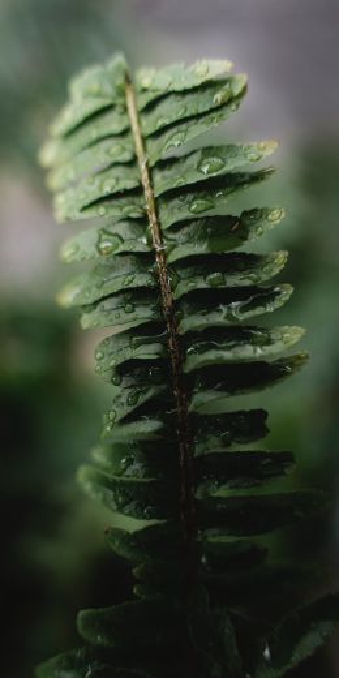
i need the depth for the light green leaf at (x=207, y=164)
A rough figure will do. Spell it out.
Twenty-two centimetres.

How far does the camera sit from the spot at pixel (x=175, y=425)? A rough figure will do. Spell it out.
Twenty-three centimetres.

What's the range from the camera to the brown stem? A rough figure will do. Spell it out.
Twenty-two centimetres.

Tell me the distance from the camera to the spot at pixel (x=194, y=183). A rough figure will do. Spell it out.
Twenty-three centimetres.

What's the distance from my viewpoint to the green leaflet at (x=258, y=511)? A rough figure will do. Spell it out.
Twenty-three centimetres.

